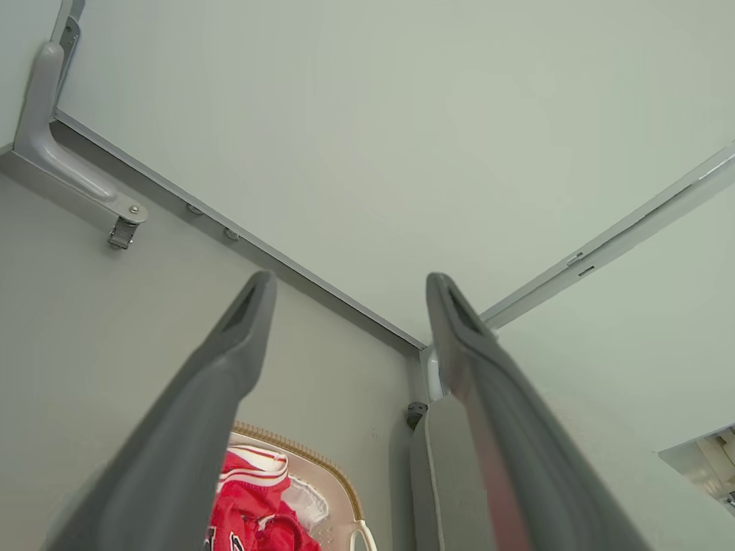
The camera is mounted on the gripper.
what is distance of the clothing near column 247, row 506 to the camera
Give it in inches.
15.8 in

delta depth the point at column 379, row 152 vs the point at column 489, row 353? Give it in inches.
22.6 in

Looking at this photo, what's the depth of the point at column 269, row 237? Give it in inches.
29.9 in

Depth reading at the point at column 40, row 146? Give it in inches.
19.4 in

Depth of the point at column 135, row 157 from the viewer? Give it in inches.
25.2 in

distance camera the point at column 393, row 160
Give it in inches.
26.1 in

Need depth of the point at column 734, row 161 from the camera. Give it in inches.
26.5 in

If you measured straight from the point at column 393, row 160 to the clothing near column 247, row 506 with a ruler, what would you get? Give it in inches.
22.0 in

